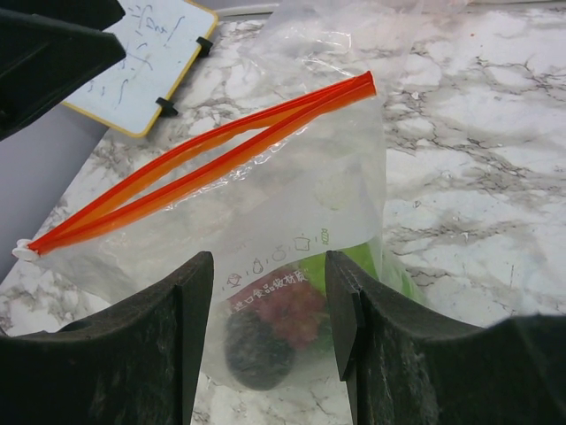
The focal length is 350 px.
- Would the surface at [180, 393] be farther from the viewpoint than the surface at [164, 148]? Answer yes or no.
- No.
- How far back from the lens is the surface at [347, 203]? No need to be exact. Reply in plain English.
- From the lens, the surface at [347, 203] is about 19 centimetres away.
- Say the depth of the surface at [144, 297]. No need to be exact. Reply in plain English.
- From where the picture was taken, the surface at [144, 297] is about 9 centimetres away.
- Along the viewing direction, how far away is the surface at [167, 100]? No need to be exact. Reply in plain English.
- By my estimate, the surface at [167, 100] is 61 centimetres from the camera.
